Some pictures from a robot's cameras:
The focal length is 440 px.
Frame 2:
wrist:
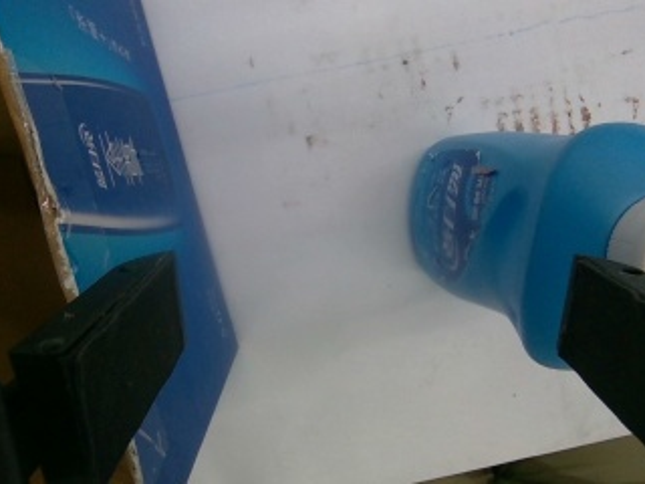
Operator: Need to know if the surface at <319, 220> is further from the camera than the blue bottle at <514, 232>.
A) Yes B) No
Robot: A) Yes
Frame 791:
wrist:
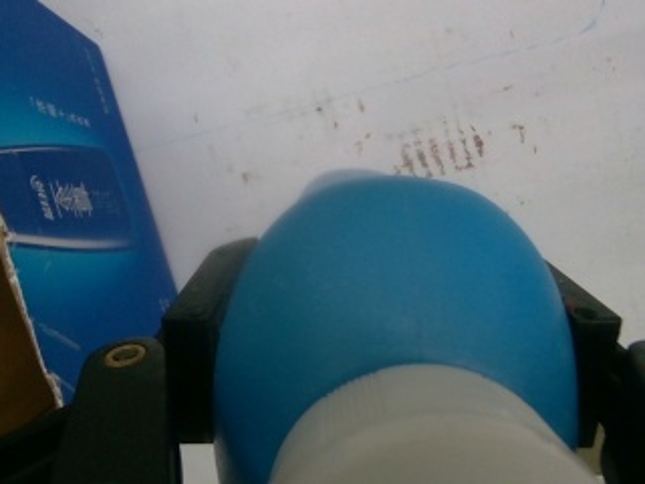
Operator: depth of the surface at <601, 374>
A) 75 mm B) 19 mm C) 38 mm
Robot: A) 75 mm
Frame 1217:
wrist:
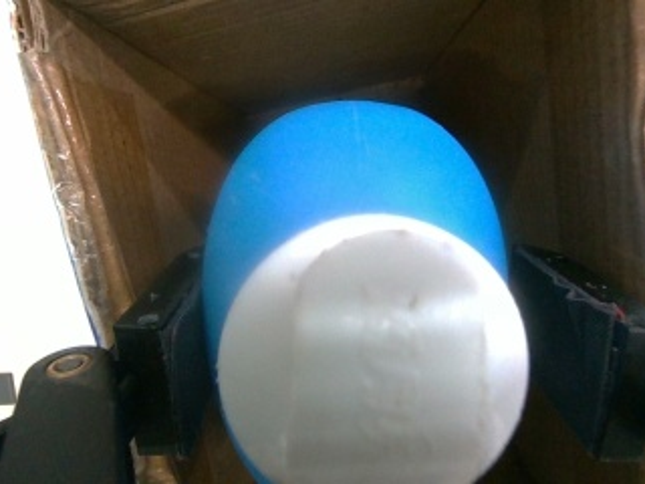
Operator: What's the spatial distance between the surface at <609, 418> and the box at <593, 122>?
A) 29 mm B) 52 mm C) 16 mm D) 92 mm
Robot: B) 52 mm
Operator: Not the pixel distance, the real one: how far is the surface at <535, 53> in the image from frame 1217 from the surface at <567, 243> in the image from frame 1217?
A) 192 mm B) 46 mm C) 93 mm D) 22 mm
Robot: B) 46 mm
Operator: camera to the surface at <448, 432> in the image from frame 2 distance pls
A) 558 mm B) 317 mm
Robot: B) 317 mm
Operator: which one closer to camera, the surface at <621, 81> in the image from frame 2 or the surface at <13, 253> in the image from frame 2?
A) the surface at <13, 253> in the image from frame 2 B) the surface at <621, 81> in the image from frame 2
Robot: A) the surface at <13, 253> in the image from frame 2
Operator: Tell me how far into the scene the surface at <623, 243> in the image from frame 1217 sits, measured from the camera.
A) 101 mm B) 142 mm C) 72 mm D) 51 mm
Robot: C) 72 mm
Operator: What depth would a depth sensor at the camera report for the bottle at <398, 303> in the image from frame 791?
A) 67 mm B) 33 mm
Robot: A) 67 mm
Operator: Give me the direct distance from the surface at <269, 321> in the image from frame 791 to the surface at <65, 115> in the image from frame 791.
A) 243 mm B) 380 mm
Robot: A) 243 mm
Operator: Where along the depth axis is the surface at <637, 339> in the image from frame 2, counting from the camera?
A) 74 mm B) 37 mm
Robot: A) 74 mm
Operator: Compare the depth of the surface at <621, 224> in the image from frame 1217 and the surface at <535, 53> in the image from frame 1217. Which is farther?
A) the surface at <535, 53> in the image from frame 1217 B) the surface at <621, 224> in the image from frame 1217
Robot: A) the surface at <535, 53> in the image from frame 1217
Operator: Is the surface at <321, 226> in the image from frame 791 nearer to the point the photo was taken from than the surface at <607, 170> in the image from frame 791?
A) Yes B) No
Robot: A) Yes
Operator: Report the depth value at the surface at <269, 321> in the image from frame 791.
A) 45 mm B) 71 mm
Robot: B) 71 mm
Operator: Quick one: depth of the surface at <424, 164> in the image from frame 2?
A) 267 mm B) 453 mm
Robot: A) 267 mm
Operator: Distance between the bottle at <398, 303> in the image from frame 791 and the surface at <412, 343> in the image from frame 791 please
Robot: 6 mm
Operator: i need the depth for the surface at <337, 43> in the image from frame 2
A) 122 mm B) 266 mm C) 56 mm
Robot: B) 266 mm
